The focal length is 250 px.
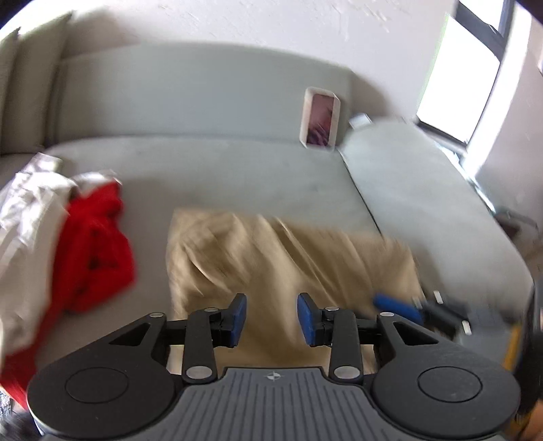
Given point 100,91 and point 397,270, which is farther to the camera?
point 100,91

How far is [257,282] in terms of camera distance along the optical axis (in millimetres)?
199

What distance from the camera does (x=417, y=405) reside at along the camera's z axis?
0.04 meters

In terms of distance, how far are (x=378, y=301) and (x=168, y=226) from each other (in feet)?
0.92

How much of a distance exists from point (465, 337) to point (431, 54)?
958 millimetres

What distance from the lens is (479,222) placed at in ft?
1.19

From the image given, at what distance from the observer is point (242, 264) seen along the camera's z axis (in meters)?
0.20

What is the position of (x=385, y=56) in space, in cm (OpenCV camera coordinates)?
(37.1, -61.5, 61.2)

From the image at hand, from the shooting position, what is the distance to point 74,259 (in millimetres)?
177

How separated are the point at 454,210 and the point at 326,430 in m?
0.49

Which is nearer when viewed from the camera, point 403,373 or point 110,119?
point 403,373

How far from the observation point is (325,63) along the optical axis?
0.57 metres

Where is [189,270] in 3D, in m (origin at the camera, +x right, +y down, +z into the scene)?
(-0.064, 0.023, 0.181)

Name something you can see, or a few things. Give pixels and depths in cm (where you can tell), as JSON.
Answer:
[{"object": "tan garment", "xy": [285, 261], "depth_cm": 20.9}, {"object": "bright window", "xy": [458, 75]}, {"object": "red garment", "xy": [95, 251], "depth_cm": 20.4}, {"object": "grey sofa seat", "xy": [210, 176], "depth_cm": 43.5}]

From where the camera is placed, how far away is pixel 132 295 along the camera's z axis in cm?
23.3

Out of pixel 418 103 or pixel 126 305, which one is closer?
pixel 126 305

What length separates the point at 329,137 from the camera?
0.63 m

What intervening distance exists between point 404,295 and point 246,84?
602 millimetres
